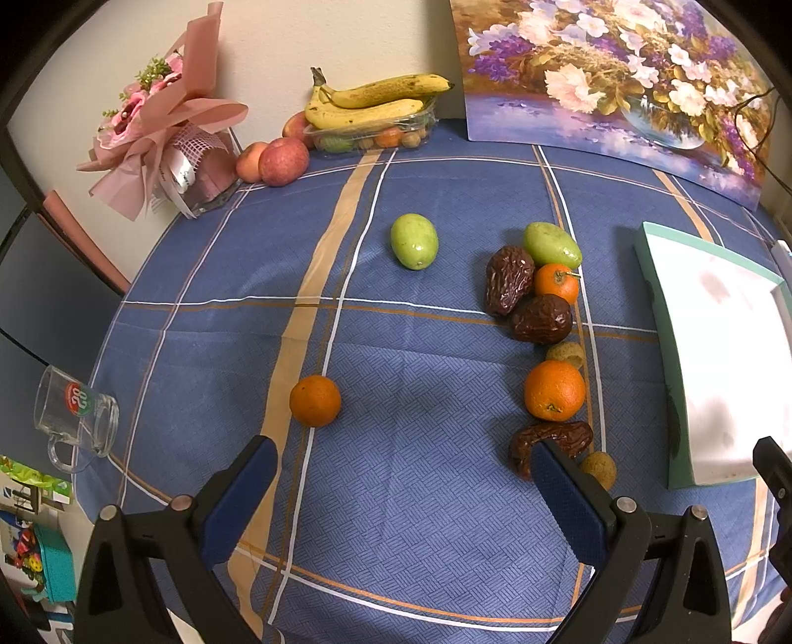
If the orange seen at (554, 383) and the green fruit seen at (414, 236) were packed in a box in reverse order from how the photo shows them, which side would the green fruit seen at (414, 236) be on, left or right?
right

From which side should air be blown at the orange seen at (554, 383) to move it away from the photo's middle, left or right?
left

